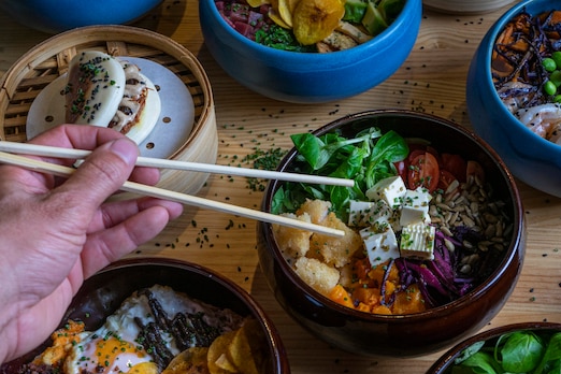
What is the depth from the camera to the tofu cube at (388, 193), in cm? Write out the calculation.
Opposite edges: (366, 191), (406, 191)
True size across the line of sight ≈ 2.7 cm
Size in the image = 406 - 366 = 40 px
Focal length ≈ 1060 px
Depth = focal length × true size / size in the image = 1060 × 2.7 / 40 = 71.5 cm
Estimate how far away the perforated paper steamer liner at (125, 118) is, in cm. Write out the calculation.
Opposite edges: (35, 98), (194, 120)
True size across the line of sight ≈ 11.4 cm
Size in the image = √((194 - 35)² + (120 - 98)²) = 161 px
Depth = focal length × true size / size in the image = 1060 × 11.4 / 161 = 75.1 cm
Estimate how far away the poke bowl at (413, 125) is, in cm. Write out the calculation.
Opposite edges: (256, 232), (526, 234)
True size across the line of sight ≈ 17.5 cm
Size in the image = √((526 - 256)² + (234 - 232)²) = 270 px
Depth = focal length × true size / size in the image = 1060 × 17.5 / 270 = 68.7 cm
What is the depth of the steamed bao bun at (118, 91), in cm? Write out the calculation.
Opposite edges: (66, 82), (161, 110)
True size across the line of sight ≈ 6.7 cm
Size in the image = √((161 - 66)² + (110 - 82)²) = 99 px
Depth = focal length × true size / size in the image = 1060 × 6.7 / 99 = 71.7 cm
